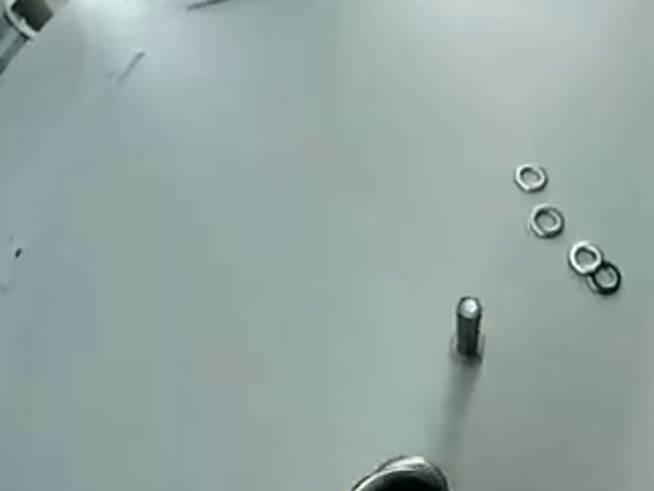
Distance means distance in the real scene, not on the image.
* **measured distance pixel <528, 106> to pixel <192, 225>:** 0.235 metres
* **viewer distance to pixel <159, 463>:** 0.218 metres
* **pixel <243, 467> ↔ pixel <612, 308> distance:** 0.211 metres
* **nearest to cam (pixel <373, 253>|pixel <612, 308>):** Pixel <612, 308>
* **spatial distance pixel <571, 200> to pixel <159, 463>:** 0.283 metres
* **camera range to pixel <192, 225>:** 0.286 metres
* **pixel <243, 467> camera depth:** 0.203 metres
* **pixel <528, 106> depth value:** 0.254 metres
